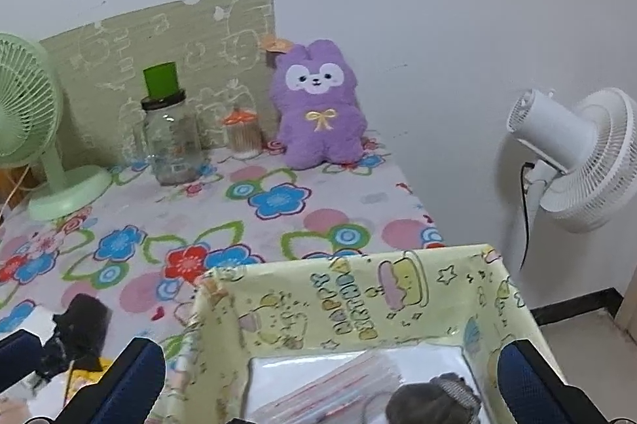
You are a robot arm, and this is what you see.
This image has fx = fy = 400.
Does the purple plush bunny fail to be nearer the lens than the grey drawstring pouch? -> Yes
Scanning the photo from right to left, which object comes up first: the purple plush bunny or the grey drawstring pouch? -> The grey drawstring pouch
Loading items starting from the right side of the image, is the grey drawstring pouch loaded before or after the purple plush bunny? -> Before
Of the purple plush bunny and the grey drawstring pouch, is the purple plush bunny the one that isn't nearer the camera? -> Yes
